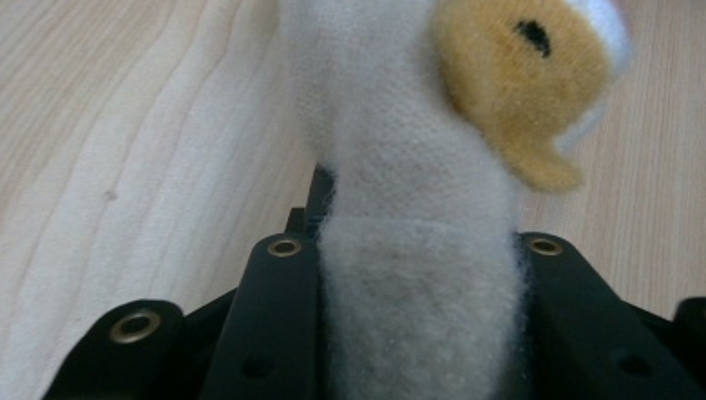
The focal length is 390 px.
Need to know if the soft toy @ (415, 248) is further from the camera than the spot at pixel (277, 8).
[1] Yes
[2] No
2
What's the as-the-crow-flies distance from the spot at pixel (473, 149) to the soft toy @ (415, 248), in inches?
0.9 in
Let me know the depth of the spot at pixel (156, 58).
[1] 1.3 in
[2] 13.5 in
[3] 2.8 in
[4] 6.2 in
4
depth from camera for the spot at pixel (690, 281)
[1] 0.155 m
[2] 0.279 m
1
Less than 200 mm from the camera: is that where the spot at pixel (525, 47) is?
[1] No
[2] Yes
2
